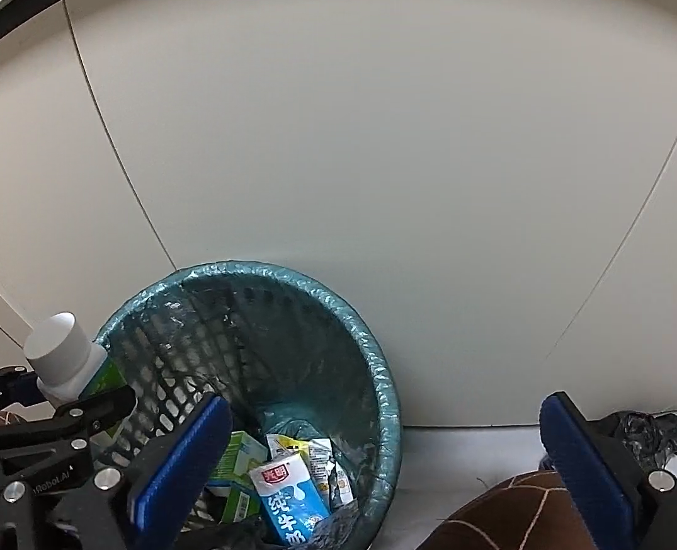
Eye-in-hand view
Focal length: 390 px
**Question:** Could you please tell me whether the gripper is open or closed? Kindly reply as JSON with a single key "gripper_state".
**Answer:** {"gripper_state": "open"}

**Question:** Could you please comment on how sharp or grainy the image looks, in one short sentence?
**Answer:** The image is a little soft and grainy, but the main objects are still clear enough to make out.

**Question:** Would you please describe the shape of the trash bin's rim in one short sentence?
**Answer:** The rim of the bin is round.

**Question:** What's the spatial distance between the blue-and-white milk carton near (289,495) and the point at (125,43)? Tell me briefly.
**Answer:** Approximately 43.3 cm.

